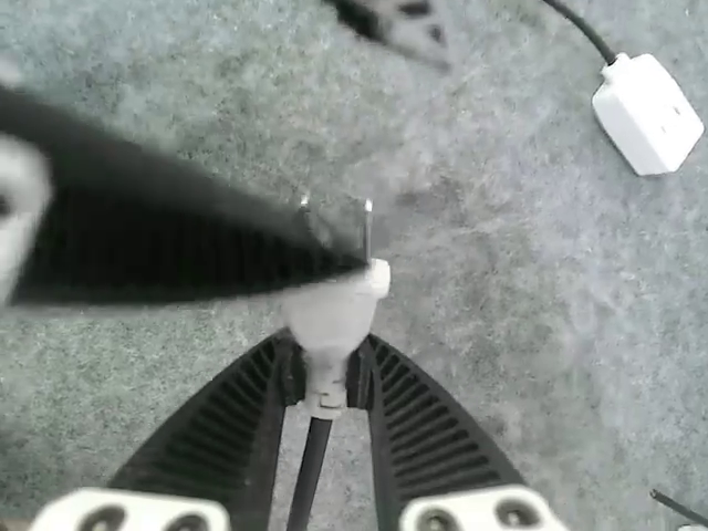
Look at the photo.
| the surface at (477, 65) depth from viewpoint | 22.6 centimetres |
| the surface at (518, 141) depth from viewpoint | 23.2 centimetres |
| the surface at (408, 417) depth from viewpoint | 10.1 centimetres |
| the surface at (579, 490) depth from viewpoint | 24.6 centimetres |
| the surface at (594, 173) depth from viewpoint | 24.2 centimetres |
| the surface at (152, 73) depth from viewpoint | 19.5 centimetres |
